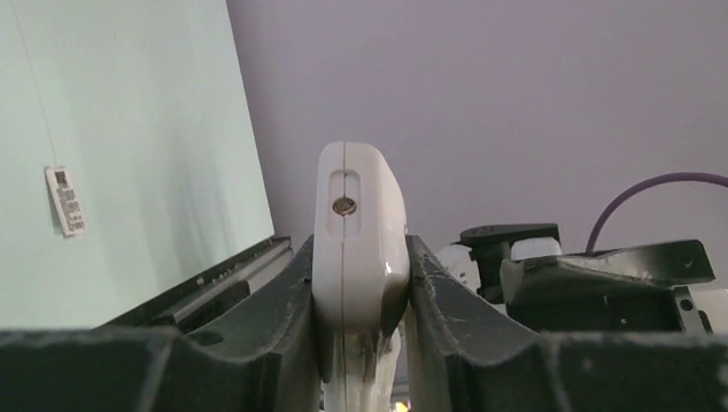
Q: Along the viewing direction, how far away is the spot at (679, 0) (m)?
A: Looking through the camera, the spot at (679, 0) is about 0.712 m away.
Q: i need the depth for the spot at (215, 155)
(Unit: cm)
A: The range from the camera to the spot at (215, 155) is 67.8 cm.
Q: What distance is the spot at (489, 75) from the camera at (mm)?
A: The camera is separated from the spot at (489, 75) by 770 mm.
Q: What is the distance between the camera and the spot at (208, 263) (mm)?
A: Relative to the camera, the spot at (208, 263) sits at a depth of 618 mm.
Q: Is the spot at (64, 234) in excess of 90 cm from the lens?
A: no
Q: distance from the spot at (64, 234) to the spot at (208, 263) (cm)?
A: The spot at (64, 234) and the spot at (208, 263) are 22.6 cm apart.
